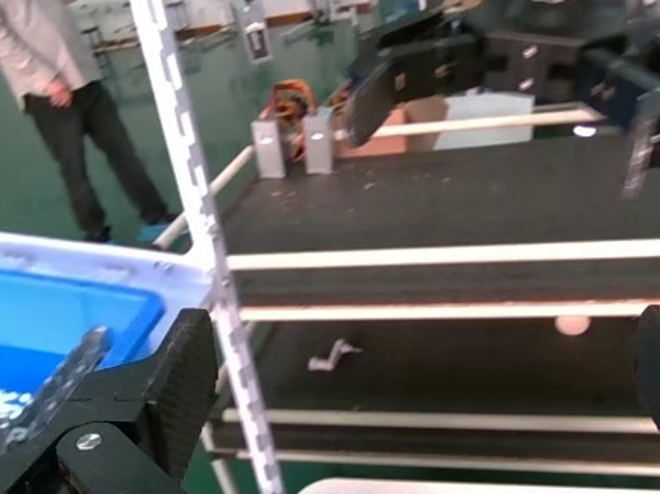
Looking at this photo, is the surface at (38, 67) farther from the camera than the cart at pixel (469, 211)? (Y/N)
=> Y
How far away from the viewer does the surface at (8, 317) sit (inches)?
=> 22.5 in
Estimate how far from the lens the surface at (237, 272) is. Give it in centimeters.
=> 127.7 cm
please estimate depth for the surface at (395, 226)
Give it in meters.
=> 1.328 m
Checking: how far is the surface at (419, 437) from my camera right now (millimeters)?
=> 1295 mm
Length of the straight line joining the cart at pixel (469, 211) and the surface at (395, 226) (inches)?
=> 6.0 in
